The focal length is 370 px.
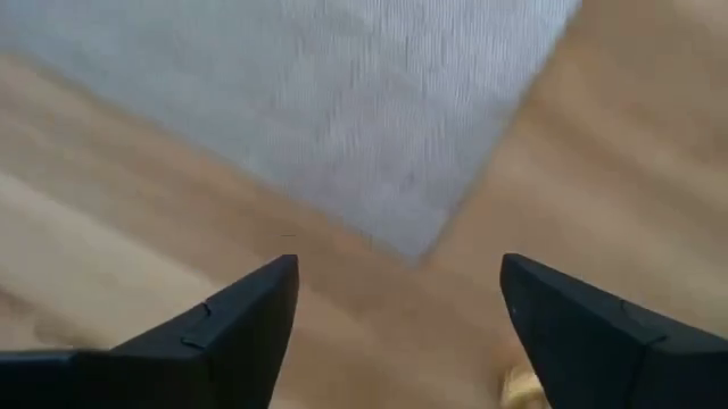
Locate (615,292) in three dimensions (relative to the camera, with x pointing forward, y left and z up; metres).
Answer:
(0.134, -0.090, -0.031)

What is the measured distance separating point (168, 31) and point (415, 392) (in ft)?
0.517

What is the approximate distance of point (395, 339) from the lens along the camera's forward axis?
0.460ft

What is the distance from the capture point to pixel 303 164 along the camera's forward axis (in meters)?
0.129

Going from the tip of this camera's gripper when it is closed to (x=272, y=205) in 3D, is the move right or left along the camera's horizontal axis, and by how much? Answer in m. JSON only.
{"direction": "left", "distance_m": 0.045}

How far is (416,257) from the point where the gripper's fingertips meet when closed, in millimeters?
26

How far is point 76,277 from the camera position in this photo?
5.53 inches

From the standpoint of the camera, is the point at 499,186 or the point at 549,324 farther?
the point at 499,186

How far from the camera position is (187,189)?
132 millimetres

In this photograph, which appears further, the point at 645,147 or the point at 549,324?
the point at 645,147

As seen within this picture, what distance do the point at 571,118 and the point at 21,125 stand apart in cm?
19.1

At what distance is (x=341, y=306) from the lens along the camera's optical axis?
138 mm

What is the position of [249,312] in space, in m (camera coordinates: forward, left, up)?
(0.073, 0.023, -0.021)

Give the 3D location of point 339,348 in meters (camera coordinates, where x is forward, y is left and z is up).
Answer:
(0.142, 0.011, -0.054)

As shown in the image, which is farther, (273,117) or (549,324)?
(273,117)

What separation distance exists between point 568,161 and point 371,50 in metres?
0.076

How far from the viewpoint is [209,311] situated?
7.0cm

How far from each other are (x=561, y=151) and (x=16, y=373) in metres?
0.138

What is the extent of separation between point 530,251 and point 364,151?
69 millimetres

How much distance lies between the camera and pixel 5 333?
0.146 m

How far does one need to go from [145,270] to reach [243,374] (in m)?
0.091

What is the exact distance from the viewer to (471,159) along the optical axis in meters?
0.127

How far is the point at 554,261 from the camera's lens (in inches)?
5.22

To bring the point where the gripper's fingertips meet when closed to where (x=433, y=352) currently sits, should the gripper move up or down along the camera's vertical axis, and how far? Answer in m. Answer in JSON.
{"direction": "down", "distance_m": 0.037}

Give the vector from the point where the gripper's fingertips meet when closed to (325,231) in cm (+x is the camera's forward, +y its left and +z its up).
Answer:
(2.4, 2.6, 1.0)
